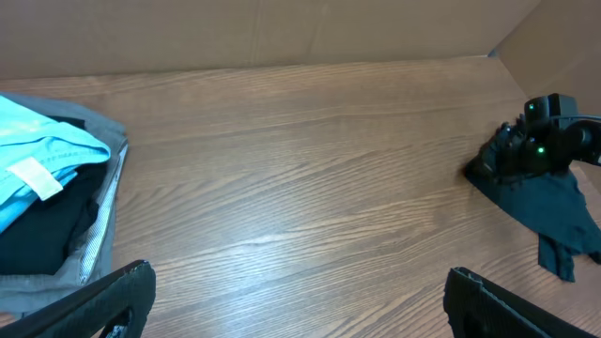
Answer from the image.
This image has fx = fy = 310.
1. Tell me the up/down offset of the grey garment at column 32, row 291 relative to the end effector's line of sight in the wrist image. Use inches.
8.8 in down
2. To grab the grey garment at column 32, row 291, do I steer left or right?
Left
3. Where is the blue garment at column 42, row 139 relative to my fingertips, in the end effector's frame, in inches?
12.3 in left / 2.2 in down / 10.7 in forward
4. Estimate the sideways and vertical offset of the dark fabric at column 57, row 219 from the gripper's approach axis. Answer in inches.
11.2 in left / 5.3 in down
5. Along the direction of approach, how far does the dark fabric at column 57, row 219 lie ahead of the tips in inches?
8.7 in
